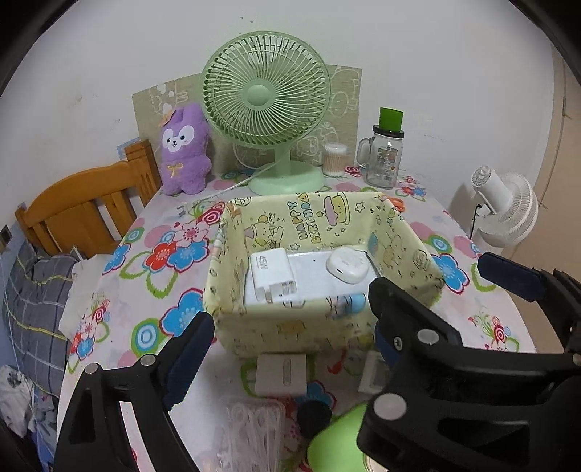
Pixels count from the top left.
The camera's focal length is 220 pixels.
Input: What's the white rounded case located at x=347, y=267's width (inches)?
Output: 2.0 inches
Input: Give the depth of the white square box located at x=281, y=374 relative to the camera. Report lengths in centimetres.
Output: 17.7 centimetres
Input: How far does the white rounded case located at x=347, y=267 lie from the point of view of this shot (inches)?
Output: 10.5 inches
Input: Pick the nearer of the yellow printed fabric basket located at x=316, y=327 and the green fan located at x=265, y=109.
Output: the yellow printed fabric basket
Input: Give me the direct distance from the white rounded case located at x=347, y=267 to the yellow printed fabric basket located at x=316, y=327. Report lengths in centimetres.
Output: 12.4 centimetres
